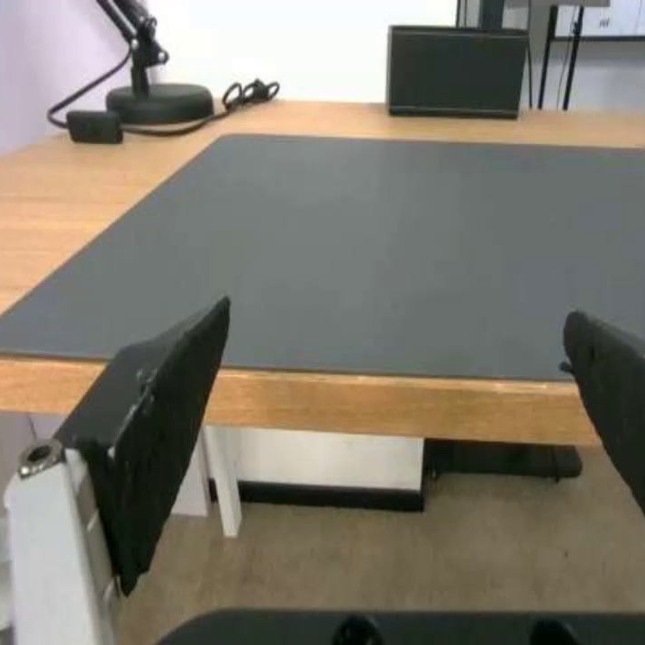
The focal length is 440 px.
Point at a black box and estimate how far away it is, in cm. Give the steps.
Position in the image: (448, 70)
Opposite edges: (387, 70), (522, 74)
Size in the image = √((522 - 387)² + (74 - 70)²) = 135 px
True size ≈ 20.3 cm
Distance from the camera = focal length · true size / size in the image = 440 · 20.3 / 135 = 66.2 cm
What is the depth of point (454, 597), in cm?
98.8
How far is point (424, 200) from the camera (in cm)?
37.1
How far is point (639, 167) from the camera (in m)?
0.47
